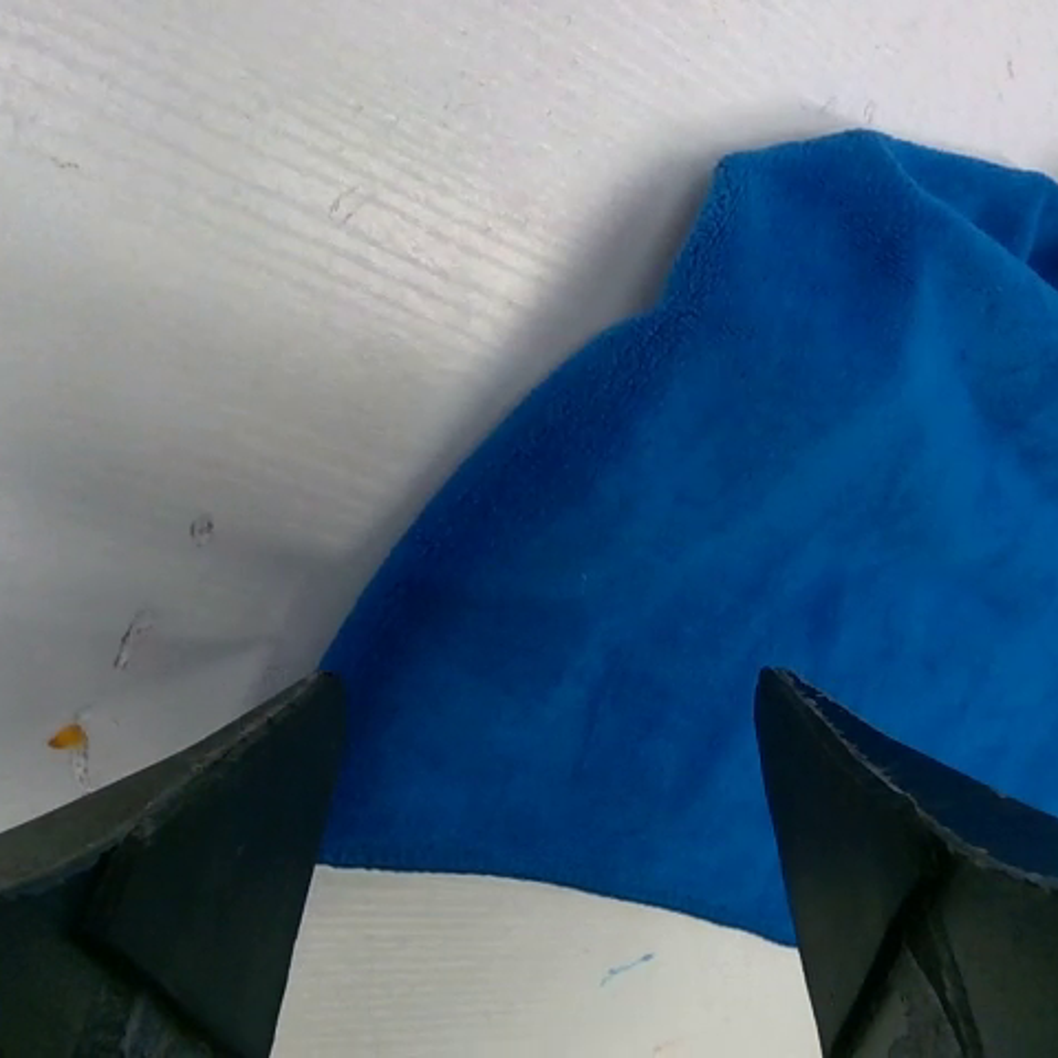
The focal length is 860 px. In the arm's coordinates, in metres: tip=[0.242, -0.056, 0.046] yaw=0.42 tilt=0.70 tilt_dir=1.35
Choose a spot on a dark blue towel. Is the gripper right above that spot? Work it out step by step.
Dark blue towel: at (904, 452)
Going straight down, the gripper lands at: (489, 617)
Gap right in the picture ≈ 0.100 m
Gap up in the picture ≈ 0.028 m
Picture right, in the arm's axes = (cos(yaw), sin(yaw)) = (cos(0.42), sin(0.42)) = (0.913, 0.408)
Picture up, in the arm's axes = (-sin(yaw), cos(yaw)) = (-0.408, 0.913)
Move = gap right × picture right + gap up × picture up = 0.100 × (0.913, 0.408) + 0.028 × (-0.408, 0.913) = (0.080, 0.066) m
New position = tip + move = (0.242, -0.056) + (0.080, 0.066) = (0.322, 0.010) m
Length of the move = √(0.080² + 0.066²) = 0.104 m
Lined up (within 0.02 m)? 0.104 ≥ 0.02, so no
